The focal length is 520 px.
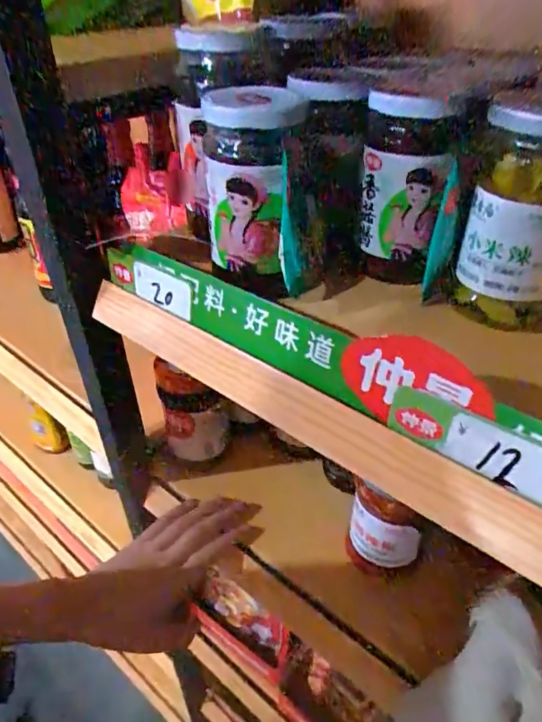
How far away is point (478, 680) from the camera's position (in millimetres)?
337

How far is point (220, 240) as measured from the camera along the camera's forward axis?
1.037 feet

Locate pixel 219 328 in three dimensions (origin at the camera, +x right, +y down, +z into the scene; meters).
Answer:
(-0.031, -0.020, 0.315)

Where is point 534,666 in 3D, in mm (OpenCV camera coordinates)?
(171, 198, 337)

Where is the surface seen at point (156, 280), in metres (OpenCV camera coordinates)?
(-0.076, -0.053, 0.343)

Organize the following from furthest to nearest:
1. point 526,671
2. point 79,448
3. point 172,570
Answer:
point 79,448 > point 172,570 > point 526,671

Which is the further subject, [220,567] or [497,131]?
[220,567]

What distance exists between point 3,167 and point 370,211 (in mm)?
667

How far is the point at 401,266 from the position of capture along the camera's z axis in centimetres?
33.4

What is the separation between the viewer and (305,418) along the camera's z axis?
0.276 meters

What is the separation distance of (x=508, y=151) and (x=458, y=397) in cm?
12.7

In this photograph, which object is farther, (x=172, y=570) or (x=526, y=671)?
(x=172, y=570)

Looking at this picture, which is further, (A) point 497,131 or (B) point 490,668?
(B) point 490,668

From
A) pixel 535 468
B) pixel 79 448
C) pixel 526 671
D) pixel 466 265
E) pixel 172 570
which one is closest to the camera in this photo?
pixel 535 468

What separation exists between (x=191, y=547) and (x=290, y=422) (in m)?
0.219

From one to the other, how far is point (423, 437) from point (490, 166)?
14.3cm

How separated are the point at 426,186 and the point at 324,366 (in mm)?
124

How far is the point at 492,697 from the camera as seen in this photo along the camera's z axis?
33.2cm

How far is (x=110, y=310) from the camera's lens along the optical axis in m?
0.364

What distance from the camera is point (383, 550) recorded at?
15.33 inches

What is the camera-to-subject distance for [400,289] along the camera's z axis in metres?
0.332

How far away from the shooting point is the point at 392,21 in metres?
0.328

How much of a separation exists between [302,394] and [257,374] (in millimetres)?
34
